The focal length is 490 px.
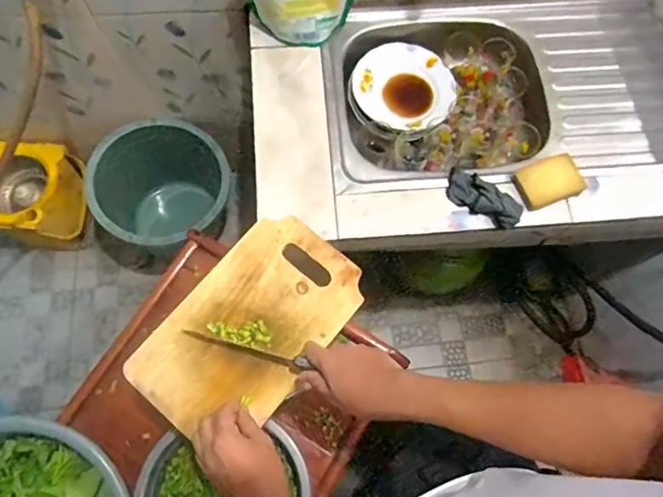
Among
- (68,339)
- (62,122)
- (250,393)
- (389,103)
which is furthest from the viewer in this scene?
(68,339)

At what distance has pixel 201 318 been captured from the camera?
0.629 metres

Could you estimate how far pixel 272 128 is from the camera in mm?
839

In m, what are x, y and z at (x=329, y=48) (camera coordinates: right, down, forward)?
(-0.004, -0.375, 0.912)

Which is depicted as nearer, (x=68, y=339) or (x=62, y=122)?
(x=62, y=122)

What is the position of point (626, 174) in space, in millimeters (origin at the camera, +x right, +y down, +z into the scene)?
(523, -132, 860)

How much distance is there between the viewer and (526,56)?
36.27 inches

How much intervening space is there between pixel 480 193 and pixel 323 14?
42.5 centimetres

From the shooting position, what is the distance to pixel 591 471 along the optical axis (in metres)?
0.390

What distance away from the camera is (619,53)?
88.5 cm

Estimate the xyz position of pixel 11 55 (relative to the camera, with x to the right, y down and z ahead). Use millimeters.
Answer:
(-682, -411, 1036)

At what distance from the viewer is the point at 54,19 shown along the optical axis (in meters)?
0.941

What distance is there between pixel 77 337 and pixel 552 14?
56.91 inches

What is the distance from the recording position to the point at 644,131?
2.957ft

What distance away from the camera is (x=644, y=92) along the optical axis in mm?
897

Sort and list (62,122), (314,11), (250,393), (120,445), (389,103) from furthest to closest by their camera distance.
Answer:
(62,122), (389,103), (314,11), (120,445), (250,393)

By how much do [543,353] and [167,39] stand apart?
1.243 m

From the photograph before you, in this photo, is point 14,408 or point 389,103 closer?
point 389,103

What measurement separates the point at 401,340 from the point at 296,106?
0.824 metres

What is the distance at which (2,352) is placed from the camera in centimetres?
137.5

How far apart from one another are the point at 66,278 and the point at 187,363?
3.520 ft

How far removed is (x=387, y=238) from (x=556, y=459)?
477 mm
